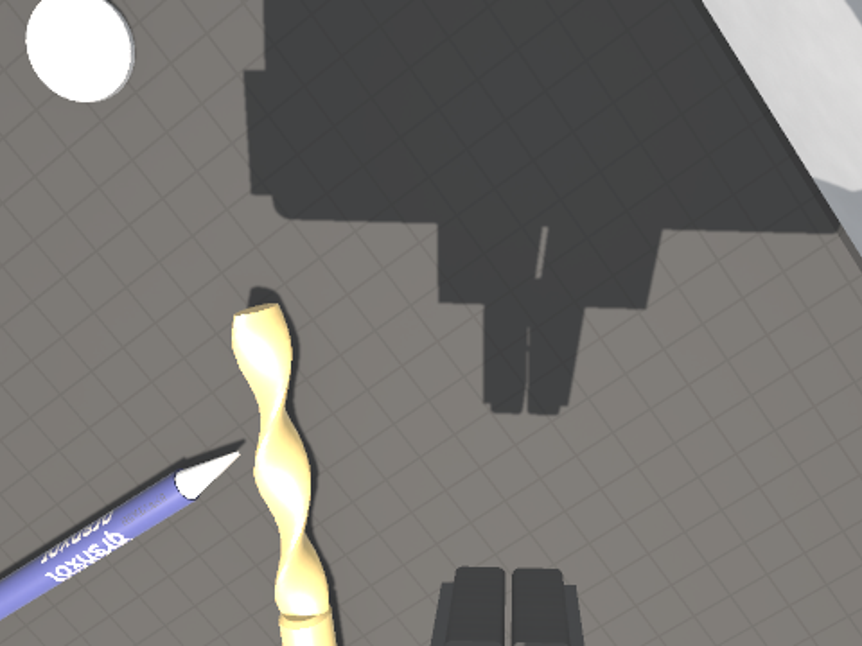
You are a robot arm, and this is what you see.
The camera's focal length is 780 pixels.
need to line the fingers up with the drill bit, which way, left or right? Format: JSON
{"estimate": "left"}

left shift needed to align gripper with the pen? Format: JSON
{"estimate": true}

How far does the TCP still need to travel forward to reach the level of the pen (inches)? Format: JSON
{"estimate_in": 2.3}

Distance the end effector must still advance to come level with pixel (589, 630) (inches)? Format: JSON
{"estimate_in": 2.5}

